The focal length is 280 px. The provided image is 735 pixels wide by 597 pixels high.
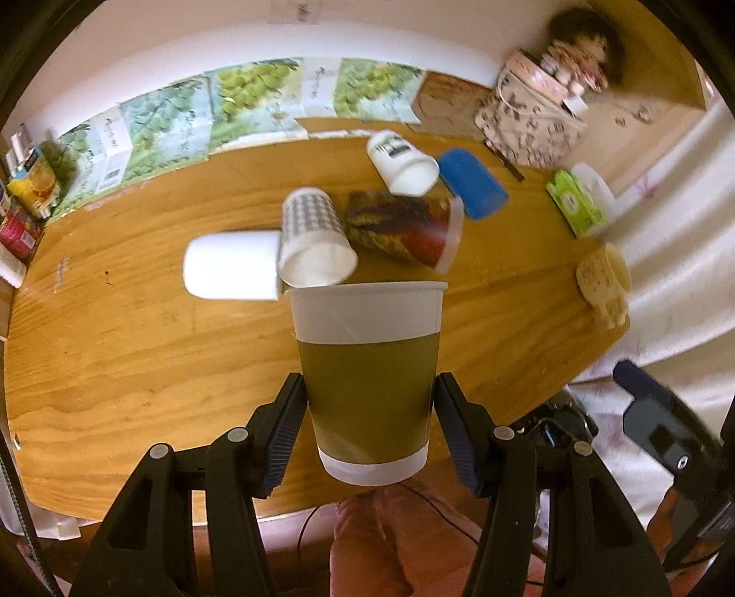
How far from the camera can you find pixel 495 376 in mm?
300

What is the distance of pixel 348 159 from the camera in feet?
1.208

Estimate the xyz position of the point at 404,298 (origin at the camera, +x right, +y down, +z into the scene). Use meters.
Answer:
(0.012, -0.003, 0.090)

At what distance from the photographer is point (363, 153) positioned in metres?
0.379

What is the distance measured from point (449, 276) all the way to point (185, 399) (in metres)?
0.322

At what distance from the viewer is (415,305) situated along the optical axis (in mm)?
92

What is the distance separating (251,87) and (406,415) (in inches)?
19.28

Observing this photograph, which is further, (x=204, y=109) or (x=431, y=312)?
(x=204, y=109)

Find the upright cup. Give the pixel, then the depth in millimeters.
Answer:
(367,376), 92 millimeters

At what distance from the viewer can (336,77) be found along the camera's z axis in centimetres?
35.2

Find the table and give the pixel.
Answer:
(115, 367)

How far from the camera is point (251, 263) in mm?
226

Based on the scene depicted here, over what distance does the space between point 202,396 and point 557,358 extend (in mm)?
439

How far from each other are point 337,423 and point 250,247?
0.184 m

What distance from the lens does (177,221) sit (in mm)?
278

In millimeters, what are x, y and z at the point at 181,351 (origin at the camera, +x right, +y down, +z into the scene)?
(-185, 44, 234)

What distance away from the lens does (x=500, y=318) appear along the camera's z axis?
12.97 inches

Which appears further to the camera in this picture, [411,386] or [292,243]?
[292,243]

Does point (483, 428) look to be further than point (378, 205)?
No
